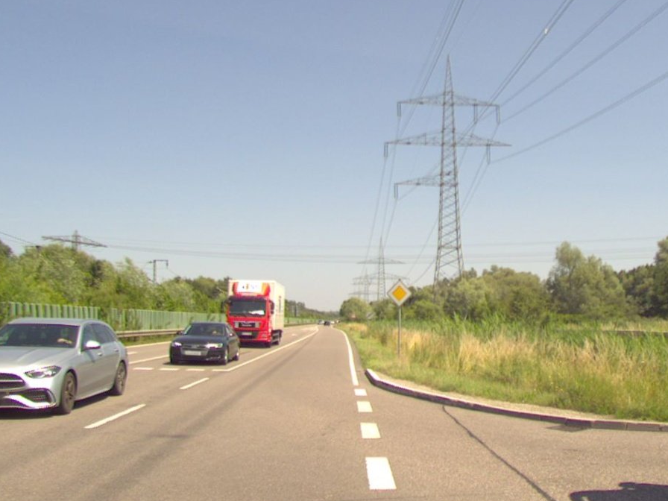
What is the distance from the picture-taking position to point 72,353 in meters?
12.8

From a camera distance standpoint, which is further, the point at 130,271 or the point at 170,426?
the point at 130,271

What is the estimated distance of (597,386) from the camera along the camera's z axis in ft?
39.5

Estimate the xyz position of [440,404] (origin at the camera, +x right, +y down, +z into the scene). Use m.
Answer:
(2.04, 2.87, 13.96)

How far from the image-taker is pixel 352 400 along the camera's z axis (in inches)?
589

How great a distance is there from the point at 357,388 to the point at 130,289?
39.6 metres

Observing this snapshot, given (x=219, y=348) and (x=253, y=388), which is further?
(x=219, y=348)

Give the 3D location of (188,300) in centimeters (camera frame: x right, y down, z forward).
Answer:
(-1394, 486, 7470)

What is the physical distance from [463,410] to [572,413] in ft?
6.57

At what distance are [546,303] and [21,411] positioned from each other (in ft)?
130

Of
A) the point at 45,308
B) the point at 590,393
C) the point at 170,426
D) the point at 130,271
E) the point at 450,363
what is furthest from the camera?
the point at 130,271

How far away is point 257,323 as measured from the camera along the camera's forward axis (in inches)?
1562

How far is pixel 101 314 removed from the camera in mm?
38769

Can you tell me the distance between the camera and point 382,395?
16.2 meters

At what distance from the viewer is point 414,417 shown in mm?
12279

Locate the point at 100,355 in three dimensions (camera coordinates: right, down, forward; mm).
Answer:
(-4072, 1839, 13590)

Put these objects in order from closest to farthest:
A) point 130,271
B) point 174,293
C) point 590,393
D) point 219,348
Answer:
point 590,393, point 219,348, point 130,271, point 174,293

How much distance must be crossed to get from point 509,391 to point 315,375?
907 cm

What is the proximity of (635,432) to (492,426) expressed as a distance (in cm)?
215

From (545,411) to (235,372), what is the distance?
1286 centimetres

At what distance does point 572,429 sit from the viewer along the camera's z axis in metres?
10.5

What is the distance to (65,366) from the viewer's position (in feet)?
39.3

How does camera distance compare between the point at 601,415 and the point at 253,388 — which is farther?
the point at 253,388
